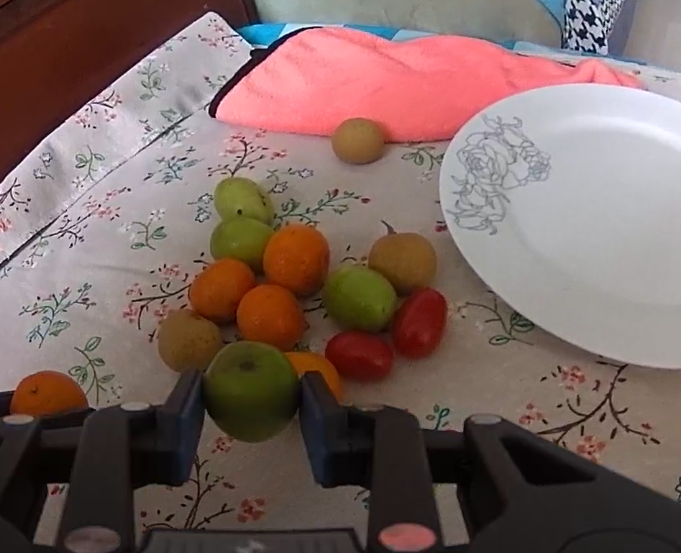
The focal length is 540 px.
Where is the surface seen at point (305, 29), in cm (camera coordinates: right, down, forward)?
(-2.2, -18.9, 37.9)

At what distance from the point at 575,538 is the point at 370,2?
49.1cm

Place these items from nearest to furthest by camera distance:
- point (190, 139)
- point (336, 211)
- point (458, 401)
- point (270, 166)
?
point (458, 401) < point (336, 211) < point (270, 166) < point (190, 139)

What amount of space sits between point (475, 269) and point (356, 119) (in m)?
0.130

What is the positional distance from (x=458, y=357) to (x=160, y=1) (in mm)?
399

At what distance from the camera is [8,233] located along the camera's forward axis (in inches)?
12.48

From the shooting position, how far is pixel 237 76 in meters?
0.347

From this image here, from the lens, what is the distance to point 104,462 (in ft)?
0.233

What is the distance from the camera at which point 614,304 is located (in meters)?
0.210

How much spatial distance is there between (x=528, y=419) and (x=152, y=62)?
1.281 ft

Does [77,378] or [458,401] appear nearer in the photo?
[458,401]

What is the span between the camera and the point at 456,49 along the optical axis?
1.122 ft

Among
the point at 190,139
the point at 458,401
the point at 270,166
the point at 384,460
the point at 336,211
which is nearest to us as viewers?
the point at 384,460

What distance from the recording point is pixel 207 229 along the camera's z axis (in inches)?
11.67

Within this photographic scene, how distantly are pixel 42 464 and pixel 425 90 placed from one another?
0.302 m

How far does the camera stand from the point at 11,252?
318mm

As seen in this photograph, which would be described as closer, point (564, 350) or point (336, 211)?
point (564, 350)

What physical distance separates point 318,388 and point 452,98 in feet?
0.811

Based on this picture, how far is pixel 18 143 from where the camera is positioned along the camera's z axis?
0.345 m

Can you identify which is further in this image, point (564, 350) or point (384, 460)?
point (564, 350)

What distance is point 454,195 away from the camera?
25.6 cm

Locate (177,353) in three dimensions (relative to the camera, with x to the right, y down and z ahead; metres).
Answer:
(-0.069, 0.033, 0.221)

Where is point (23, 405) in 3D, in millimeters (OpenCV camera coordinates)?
(-109, 47, 160)
